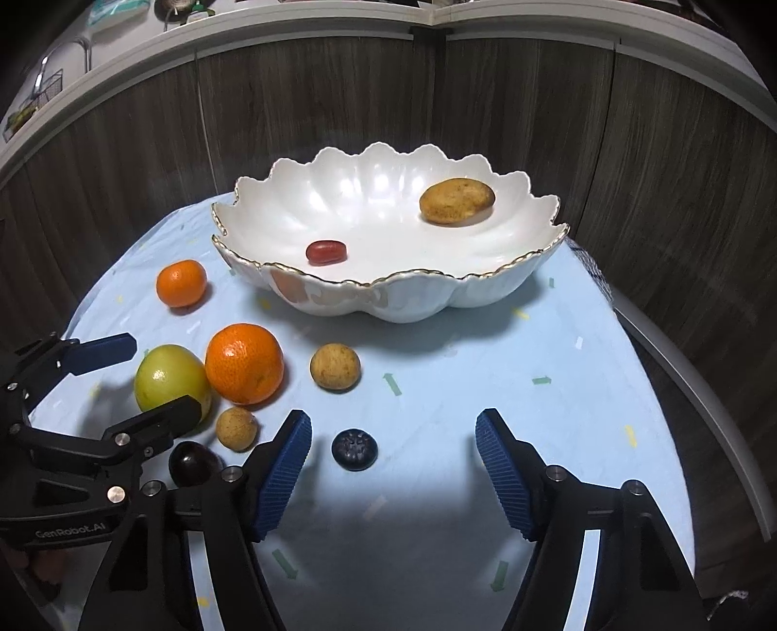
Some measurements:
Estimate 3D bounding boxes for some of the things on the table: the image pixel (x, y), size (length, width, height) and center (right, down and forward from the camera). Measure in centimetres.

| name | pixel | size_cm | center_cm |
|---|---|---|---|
| orange | [244, 364] | [4.1, 3.0, 4.0] | [-7.5, 3.0, 14.7] |

